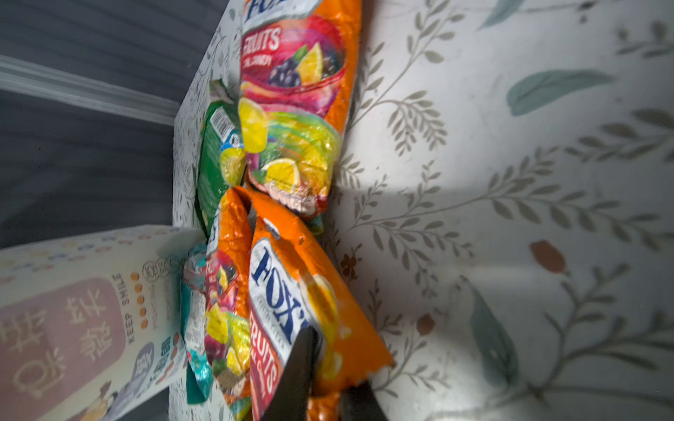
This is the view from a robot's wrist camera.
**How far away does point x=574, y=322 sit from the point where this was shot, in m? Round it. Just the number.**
0.07

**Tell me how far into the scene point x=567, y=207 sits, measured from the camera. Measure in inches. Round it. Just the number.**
3

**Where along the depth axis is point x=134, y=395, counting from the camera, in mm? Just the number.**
236

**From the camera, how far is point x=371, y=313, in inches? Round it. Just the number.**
5

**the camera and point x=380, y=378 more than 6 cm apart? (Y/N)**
Y.

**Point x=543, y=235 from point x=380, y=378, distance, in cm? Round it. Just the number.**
9

